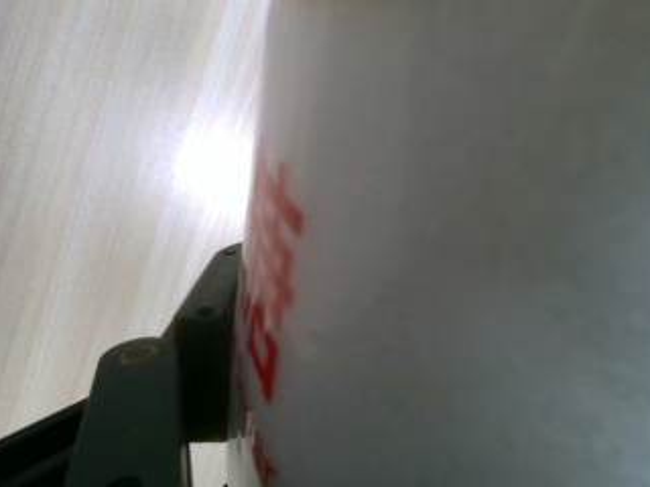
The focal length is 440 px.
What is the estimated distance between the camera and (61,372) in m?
0.187

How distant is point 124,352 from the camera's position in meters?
0.077

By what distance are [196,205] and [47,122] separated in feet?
0.351

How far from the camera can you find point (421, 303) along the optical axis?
5.2cm

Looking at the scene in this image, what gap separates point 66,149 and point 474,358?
0.161 meters

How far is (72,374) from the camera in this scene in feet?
0.632

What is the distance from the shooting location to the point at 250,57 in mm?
262

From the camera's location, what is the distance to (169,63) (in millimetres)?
196

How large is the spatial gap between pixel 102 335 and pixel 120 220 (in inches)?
2.20

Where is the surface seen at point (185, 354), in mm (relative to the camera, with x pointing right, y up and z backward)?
(-26, -21, -83)

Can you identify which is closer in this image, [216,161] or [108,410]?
[108,410]

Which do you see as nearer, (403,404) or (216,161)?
(403,404)

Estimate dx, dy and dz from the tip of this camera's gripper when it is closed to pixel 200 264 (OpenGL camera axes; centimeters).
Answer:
(-8.6, -0.7, -16.1)

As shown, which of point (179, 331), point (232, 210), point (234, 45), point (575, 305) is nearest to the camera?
point (575, 305)

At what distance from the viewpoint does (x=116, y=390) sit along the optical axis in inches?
2.62

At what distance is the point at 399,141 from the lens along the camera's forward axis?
50 mm

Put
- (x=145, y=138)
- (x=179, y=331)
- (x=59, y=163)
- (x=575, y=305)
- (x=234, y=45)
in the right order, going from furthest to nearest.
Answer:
(x=234, y=45)
(x=145, y=138)
(x=59, y=163)
(x=179, y=331)
(x=575, y=305)

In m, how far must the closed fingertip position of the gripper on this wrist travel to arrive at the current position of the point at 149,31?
0.140

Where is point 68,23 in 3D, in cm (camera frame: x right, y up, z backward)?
(-8.5, 7.3, -14.4)

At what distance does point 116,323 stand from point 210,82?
0.131 m

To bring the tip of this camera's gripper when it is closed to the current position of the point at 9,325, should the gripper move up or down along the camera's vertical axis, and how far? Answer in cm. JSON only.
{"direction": "down", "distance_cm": 2.3}

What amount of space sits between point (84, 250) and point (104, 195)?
0.024 m

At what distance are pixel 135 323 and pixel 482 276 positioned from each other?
8.48 inches

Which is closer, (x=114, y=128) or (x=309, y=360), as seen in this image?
(x=309, y=360)

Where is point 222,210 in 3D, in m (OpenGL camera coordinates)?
(-0.065, 0.021, -0.282)

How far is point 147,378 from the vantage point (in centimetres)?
6.9

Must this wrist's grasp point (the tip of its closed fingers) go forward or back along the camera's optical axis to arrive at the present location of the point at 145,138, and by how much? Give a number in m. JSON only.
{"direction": "forward", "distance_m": 0.083}
